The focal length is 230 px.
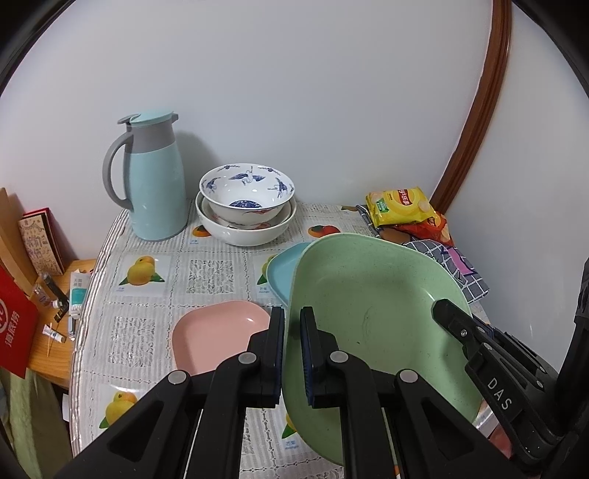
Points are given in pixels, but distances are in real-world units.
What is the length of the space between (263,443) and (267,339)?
226 millimetres

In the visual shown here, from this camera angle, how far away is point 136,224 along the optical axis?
14.16 inches

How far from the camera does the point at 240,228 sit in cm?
40.3

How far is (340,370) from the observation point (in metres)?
0.070

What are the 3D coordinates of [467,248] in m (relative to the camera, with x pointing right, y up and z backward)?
(0.606, 0.026, -0.603)

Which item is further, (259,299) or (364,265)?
(259,299)

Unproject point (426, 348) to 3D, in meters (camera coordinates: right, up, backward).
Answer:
(0.099, -0.067, -0.134)

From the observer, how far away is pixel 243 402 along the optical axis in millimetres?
63

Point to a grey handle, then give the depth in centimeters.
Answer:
(108,169), 24.3 centimeters

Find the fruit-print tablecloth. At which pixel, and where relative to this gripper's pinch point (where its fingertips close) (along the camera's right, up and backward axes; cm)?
(210, 273), offset (-13.5, 0.7, -23.4)

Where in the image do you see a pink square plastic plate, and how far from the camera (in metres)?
[217,332], 0.292 metres

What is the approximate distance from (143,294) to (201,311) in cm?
11.6

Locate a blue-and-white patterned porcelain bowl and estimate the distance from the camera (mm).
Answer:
(247, 192), 478 mm

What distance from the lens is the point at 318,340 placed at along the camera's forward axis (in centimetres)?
8.8

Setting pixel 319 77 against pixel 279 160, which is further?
pixel 279 160

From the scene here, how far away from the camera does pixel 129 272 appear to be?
32.3 centimetres

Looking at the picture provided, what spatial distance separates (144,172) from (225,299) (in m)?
0.247

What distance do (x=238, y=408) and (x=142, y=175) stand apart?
0.375 m

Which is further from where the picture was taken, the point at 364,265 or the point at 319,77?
the point at 319,77

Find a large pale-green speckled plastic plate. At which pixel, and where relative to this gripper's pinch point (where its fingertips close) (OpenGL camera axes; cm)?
(372, 313), offset (5.8, -0.6, -1.9)

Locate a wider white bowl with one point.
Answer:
(243, 228)

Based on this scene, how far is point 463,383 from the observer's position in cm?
10.4

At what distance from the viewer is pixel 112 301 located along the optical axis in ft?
0.911
